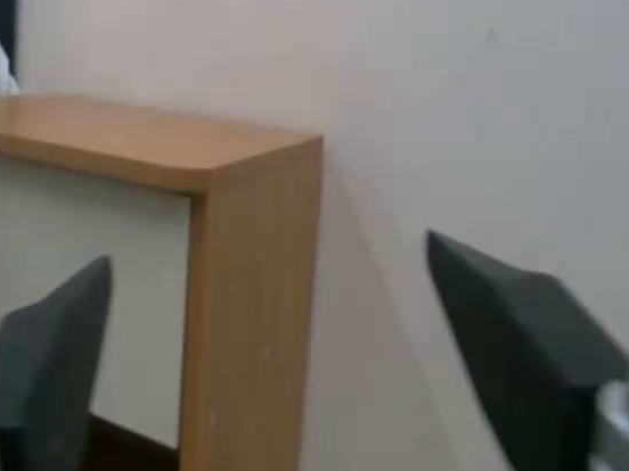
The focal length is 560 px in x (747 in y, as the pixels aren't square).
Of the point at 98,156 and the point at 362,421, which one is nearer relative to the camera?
the point at 98,156

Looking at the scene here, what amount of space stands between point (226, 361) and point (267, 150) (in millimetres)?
146

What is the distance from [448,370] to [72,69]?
61.2 cm

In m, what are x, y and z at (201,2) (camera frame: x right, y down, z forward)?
(-0.151, -0.233, 0.723)

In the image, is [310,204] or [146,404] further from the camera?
[310,204]

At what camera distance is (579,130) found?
642 millimetres

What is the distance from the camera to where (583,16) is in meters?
0.624

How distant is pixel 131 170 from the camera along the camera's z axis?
14.98 inches

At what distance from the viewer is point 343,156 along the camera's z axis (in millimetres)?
709

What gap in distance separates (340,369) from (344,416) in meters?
0.051

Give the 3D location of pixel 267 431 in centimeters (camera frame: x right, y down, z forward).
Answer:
(-5.4, 16.2, 61.1)

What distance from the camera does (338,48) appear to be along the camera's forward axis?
2.265 ft

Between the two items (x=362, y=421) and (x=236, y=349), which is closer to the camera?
(x=236, y=349)

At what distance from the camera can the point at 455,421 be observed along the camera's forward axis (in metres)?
0.727

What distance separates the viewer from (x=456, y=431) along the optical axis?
2.392ft

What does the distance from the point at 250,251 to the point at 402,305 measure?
29.5 cm

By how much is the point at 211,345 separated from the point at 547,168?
0.423m

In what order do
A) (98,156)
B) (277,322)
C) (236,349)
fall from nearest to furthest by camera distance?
(98,156) < (236,349) < (277,322)

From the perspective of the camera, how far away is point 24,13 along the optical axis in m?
0.792

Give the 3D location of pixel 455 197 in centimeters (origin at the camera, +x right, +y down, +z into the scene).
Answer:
(16.1, -3.4, 68.4)

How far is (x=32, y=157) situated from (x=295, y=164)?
27.5cm

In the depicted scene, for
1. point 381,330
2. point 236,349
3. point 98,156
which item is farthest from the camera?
point 381,330

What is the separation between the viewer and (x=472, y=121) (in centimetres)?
66.7
